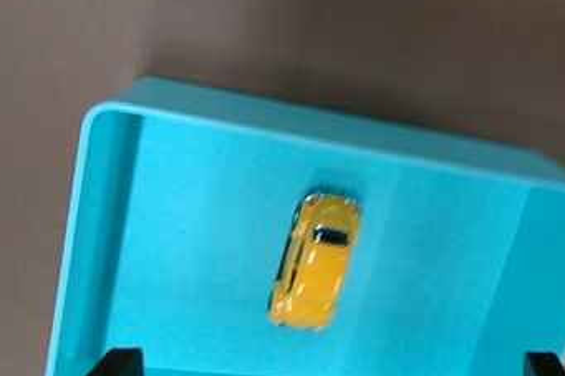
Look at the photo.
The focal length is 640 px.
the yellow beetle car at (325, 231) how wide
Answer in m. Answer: Approximately 0.045 meters.
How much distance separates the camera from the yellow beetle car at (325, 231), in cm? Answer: Approximately 44.7 centimeters.
